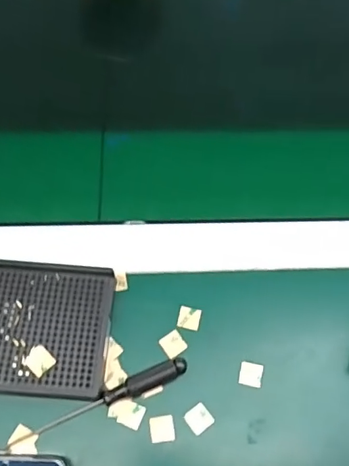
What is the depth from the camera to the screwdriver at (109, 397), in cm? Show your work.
Edge pixels: (8, 444), (187, 365)
True size across the line of sight: about 13.1 cm
Apparent size = sqrt((187 - 8)^2 + (444 - 365)^2) = 196 px
Focal length: about 490 px
Depth = focal length * true size / apparent size = 490 * 13.1 / 196 = 32.8 cm
